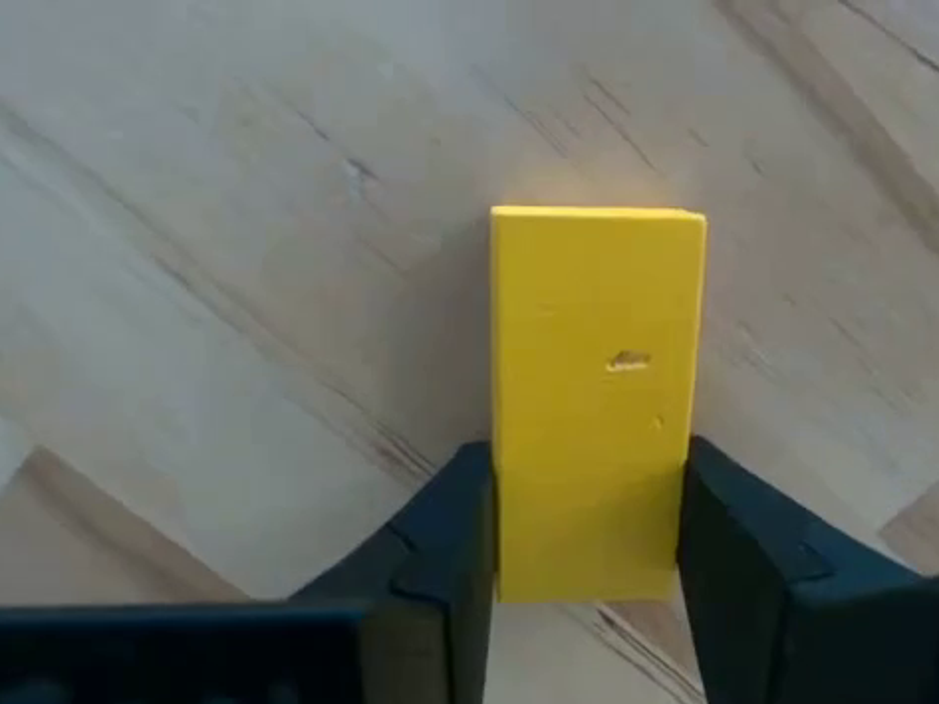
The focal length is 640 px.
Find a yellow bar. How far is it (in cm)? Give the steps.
Pixel: (594, 266)
Edges: (495, 403), (691, 403)
Size in the image = 691 - 495 = 196 px
Real size ~ 2.6 cm
Depth = focal length * real size / size in the image = 640 * 2.6 / 196 = 8.5 cm
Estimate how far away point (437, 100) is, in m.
0.083
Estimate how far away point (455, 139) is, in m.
0.084
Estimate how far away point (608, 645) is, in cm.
10.9
